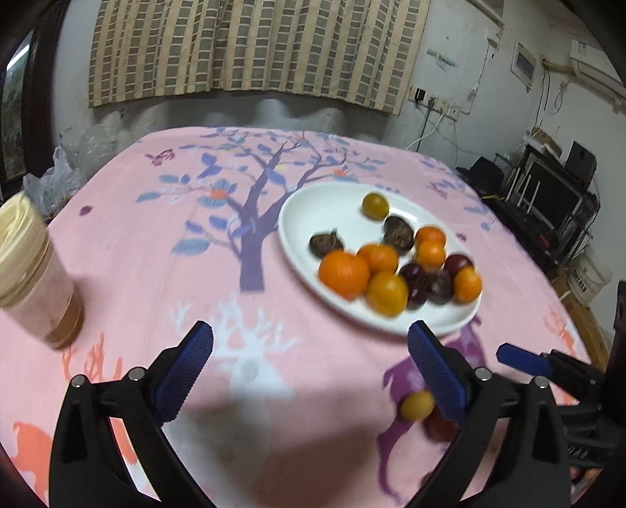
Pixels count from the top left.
Taking depth into account, the spot at pixel <203, 309> and the pink tablecloth @ <156, 273> are 67 millimeters apart.
The estimated depth of the pink tablecloth @ <156, 273> from the camera is 203 millimeters.
The camera sees the spot at pixel <391, 132> at a depth of 1024 millimeters.
The spot at pixel <310, 266> has a depth from the camera of 242 millimeters.
Along the viewing axis, the spot at pixel <237, 135> lies beyond the spot at pixel <214, 214> by 225 millimeters.
